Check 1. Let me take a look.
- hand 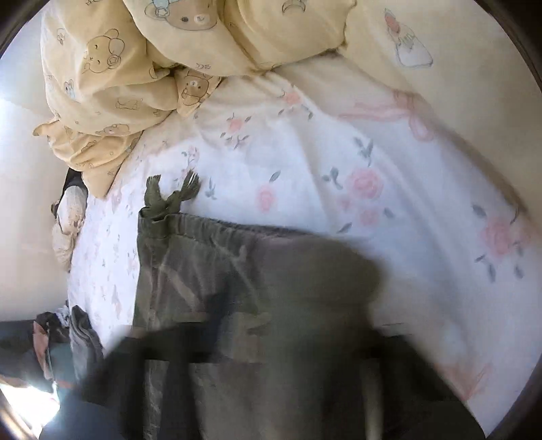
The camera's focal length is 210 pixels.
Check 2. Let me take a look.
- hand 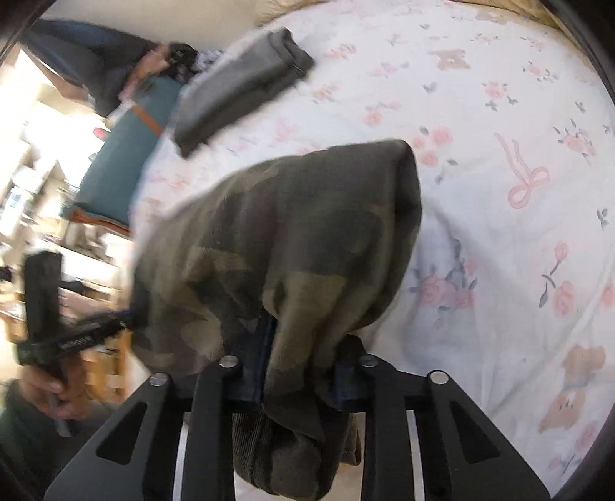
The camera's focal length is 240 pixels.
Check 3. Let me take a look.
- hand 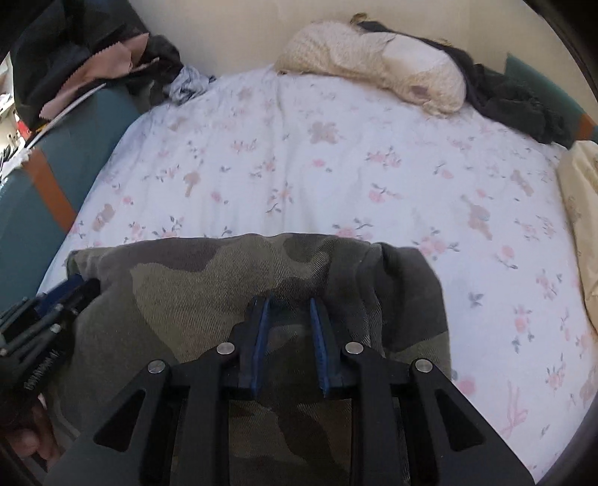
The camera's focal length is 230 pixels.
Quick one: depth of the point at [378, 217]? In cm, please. 23.4 cm
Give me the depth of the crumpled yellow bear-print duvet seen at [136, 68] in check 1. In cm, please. 15.3 cm
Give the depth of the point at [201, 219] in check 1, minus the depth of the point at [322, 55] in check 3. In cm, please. -30.4 cm
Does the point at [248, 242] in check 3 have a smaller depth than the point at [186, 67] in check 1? yes
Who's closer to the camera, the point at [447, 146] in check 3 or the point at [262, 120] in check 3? the point at [447, 146] in check 3
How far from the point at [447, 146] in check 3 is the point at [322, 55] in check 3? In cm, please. 44.6 cm
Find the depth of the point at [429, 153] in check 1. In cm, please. 9.3 cm
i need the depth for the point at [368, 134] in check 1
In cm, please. 11.9 cm
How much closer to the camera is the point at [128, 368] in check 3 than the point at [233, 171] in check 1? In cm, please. 8.5 cm
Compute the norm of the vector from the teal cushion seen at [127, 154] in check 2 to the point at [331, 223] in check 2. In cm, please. 72.6 cm
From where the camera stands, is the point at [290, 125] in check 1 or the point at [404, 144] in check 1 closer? the point at [404, 144] in check 1
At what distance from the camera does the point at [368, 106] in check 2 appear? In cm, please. 21.4 cm
